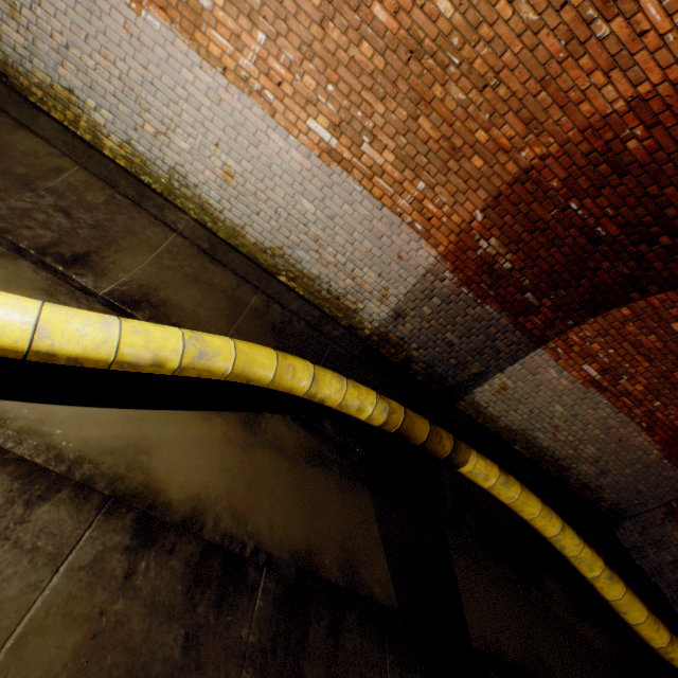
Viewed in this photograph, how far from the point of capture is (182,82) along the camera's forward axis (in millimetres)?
3658

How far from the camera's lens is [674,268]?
381 centimetres

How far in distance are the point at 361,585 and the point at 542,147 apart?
4635 mm

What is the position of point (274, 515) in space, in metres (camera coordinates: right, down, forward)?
(-0.60, 1.64, 3.15)

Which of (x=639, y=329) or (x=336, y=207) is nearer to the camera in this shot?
(x=336, y=207)

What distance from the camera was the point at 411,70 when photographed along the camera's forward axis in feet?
10.8

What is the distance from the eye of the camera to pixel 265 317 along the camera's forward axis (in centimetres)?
460

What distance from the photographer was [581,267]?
4.17 m

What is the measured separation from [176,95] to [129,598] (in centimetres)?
459

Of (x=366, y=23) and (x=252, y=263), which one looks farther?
(x=252, y=263)

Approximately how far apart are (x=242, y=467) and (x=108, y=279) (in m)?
2.44

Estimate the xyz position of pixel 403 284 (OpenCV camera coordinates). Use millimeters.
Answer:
(877, -747, 4641)

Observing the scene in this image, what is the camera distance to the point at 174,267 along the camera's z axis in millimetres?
4195

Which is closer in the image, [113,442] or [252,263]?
[113,442]

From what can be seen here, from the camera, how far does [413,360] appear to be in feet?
17.4

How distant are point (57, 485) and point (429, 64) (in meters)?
4.57

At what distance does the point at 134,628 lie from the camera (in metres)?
1.94

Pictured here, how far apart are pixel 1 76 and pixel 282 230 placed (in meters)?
3.45

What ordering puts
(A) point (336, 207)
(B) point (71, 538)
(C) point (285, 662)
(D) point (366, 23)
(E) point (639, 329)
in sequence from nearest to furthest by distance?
(B) point (71, 538) → (C) point (285, 662) → (D) point (366, 23) → (A) point (336, 207) → (E) point (639, 329)

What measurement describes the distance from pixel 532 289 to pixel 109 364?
15.6 feet

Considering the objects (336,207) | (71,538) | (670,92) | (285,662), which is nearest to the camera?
(71,538)

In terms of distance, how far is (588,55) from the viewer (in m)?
2.70

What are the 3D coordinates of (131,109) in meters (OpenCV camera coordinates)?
(-2.35, -2.60, 3.84)
